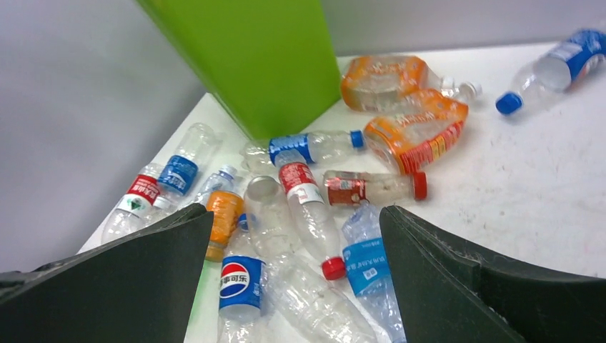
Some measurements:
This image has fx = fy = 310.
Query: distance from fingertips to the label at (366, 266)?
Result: 10.9in, roughly.
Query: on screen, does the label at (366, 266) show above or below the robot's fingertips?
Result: The label at (366, 266) appears below the robot's fingertips in the shot.
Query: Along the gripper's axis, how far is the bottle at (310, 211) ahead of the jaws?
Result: I'd say 6.3in.
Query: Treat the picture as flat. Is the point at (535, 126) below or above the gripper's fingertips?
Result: In the picture, the point at (535, 126) is above the gripper's fingertips.
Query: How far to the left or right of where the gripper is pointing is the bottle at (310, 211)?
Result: 0.7in right to line up with the bottle at (310, 211).
